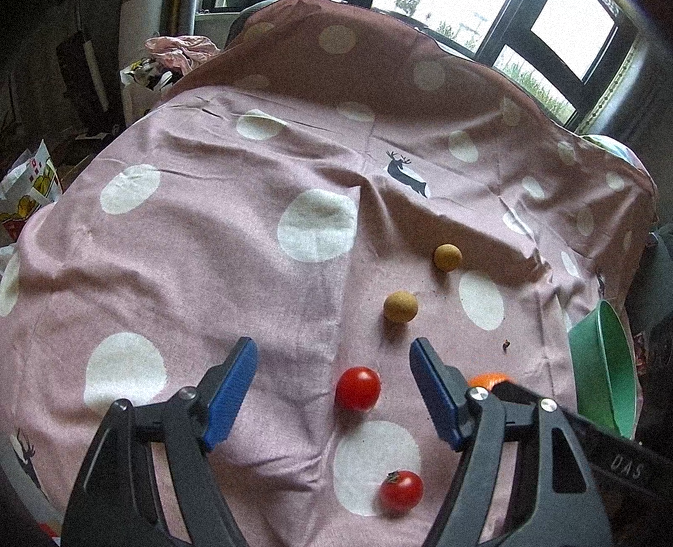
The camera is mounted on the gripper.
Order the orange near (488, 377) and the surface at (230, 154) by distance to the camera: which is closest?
orange near (488, 377)

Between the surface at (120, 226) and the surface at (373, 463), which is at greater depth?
surface at (120, 226)

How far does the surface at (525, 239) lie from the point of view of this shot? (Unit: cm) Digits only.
27.7

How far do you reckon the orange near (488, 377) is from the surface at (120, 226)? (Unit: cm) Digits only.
33.8

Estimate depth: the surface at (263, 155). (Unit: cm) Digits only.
23.2

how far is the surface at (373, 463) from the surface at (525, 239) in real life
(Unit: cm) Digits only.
31.8

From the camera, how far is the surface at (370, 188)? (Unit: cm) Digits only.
21.8

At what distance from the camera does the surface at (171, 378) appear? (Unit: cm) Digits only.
12.6

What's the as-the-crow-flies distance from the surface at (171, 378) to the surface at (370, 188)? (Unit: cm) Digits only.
21.3

